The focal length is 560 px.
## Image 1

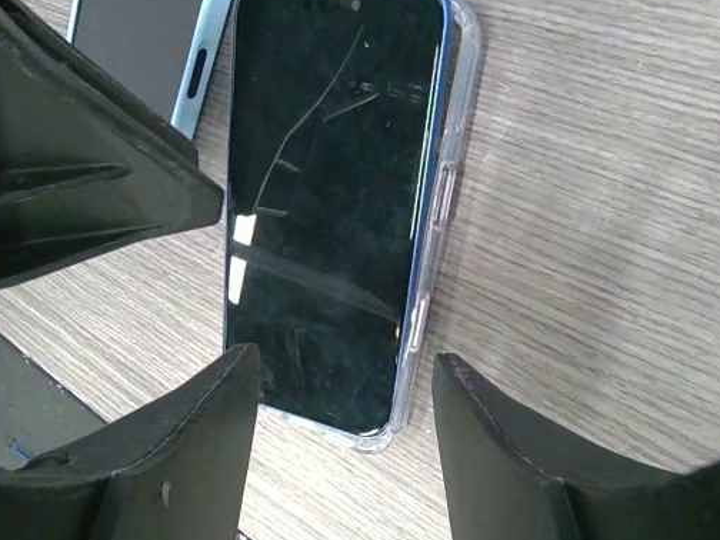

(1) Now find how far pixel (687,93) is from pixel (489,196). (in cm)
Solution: approximately 6 cm
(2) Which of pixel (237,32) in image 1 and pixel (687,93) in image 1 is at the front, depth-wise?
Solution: pixel (687,93) in image 1
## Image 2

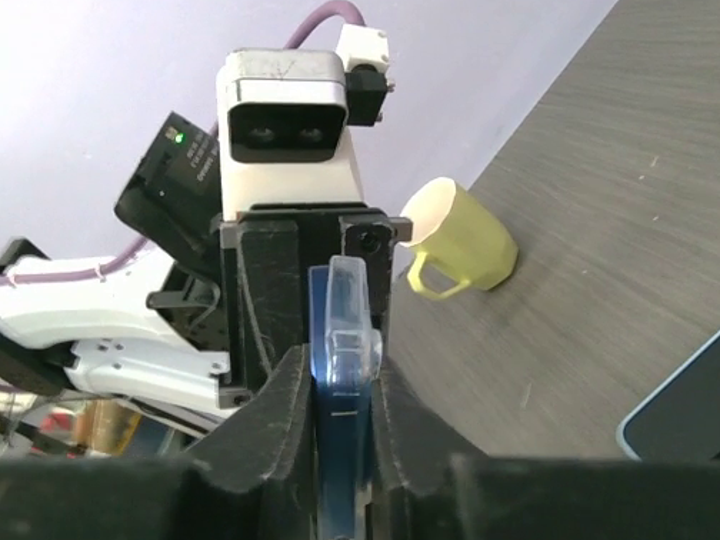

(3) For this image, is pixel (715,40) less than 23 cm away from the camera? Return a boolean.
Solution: false
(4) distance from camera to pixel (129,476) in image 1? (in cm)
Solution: approximately 6 cm
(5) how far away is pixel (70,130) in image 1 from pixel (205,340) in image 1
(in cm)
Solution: approximately 12 cm
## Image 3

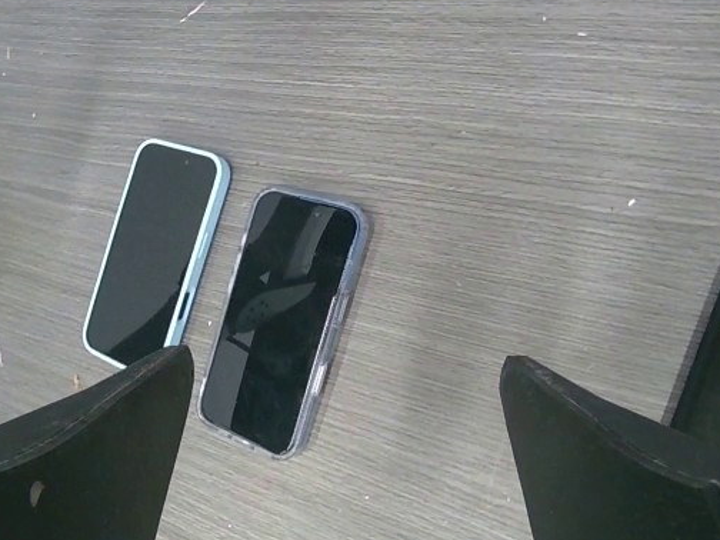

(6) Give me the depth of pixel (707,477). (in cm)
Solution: approximately 7 cm
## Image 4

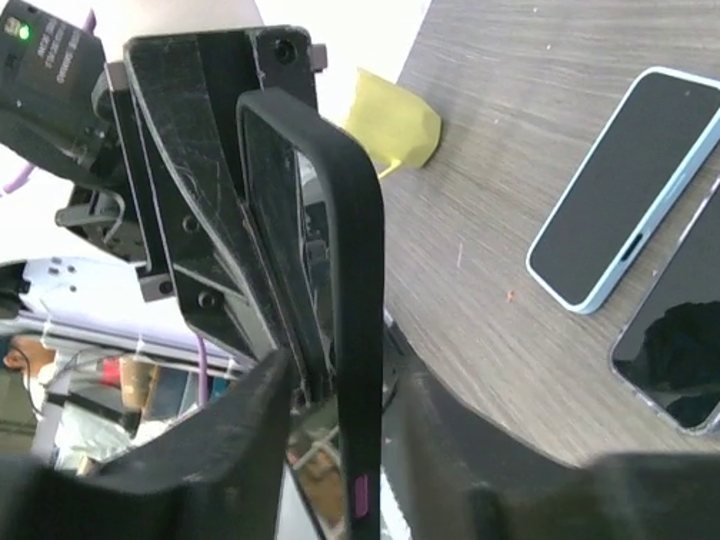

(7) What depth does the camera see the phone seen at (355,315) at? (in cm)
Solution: approximately 12 cm
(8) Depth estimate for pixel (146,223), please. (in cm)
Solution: approximately 21 cm
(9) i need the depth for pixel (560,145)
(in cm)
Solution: approximately 43 cm
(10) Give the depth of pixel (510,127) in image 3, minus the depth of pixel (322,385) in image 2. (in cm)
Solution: 19 cm
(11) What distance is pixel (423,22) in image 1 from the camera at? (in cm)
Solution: approximately 16 cm
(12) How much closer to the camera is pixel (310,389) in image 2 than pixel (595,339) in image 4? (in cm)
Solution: 24 cm
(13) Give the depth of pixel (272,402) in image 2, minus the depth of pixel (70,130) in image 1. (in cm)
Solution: -4 cm
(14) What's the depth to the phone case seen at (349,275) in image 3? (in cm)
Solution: approximately 31 cm
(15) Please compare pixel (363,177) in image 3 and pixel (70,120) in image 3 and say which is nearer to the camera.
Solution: pixel (363,177) in image 3
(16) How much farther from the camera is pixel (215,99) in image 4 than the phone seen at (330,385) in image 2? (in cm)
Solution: 8 cm
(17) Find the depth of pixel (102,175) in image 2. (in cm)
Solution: approximately 71 cm
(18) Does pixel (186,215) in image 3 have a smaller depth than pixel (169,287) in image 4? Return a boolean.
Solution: false
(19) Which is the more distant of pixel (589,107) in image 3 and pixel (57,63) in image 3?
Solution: pixel (57,63) in image 3
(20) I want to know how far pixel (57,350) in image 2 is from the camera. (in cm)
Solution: approximately 47 cm
